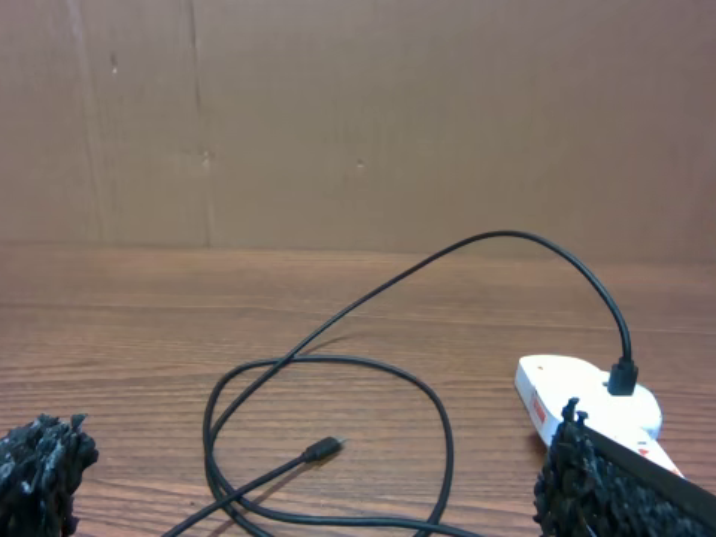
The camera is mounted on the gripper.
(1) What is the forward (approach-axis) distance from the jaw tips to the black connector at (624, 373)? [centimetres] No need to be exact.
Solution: 17 centimetres
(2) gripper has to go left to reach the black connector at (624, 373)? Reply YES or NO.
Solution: NO
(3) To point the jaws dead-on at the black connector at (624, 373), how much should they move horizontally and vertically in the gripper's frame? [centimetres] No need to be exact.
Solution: 18 centimetres right, 11 centimetres down
